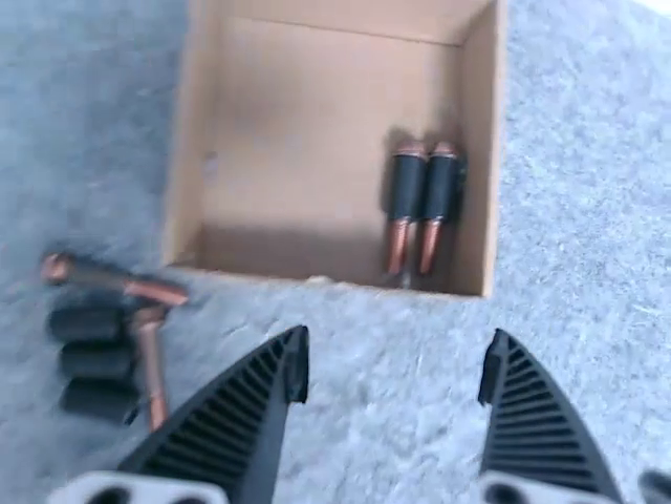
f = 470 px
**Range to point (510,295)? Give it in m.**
0.284

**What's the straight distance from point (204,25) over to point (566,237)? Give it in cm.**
23.5

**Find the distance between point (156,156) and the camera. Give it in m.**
0.272

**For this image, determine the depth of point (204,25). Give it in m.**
0.237

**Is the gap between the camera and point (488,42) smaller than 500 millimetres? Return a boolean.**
true

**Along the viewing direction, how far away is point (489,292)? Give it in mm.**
230

